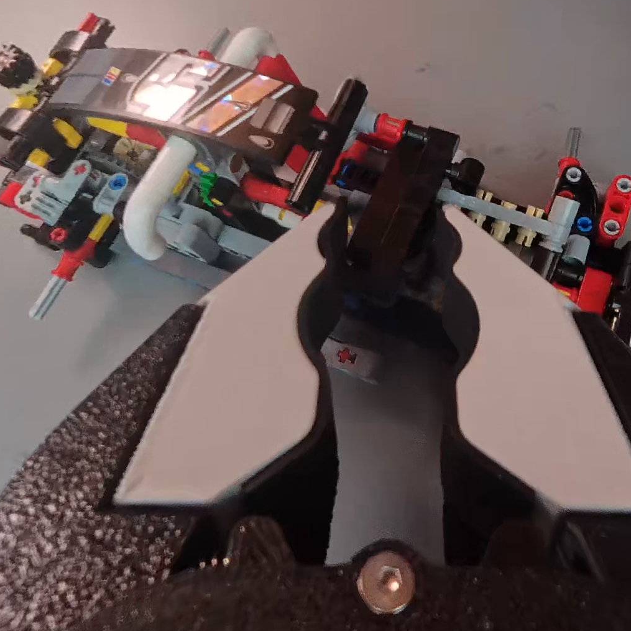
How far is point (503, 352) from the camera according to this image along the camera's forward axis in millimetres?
83

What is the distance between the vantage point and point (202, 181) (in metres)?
0.153

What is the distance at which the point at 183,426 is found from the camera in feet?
0.257

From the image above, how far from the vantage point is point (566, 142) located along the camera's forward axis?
7.09 inches

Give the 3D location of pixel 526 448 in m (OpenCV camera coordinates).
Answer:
(0.030, 0.018, 0.068)

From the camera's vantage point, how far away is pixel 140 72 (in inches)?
5.60

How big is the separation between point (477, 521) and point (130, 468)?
0.050 m

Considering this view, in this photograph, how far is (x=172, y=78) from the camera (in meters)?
0.138

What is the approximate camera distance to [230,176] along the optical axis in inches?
5.57

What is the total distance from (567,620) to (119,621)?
44 millimetres

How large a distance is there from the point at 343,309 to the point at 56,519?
0.117 metres

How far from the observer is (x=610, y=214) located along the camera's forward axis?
0.473 feet

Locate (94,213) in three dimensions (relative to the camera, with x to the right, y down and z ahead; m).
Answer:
(-0.073, -0.036, 0.183)

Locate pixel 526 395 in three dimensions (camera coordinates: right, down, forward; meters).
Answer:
(0.033, 0.012, 0.075)

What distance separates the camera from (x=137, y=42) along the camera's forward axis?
237 millimetres
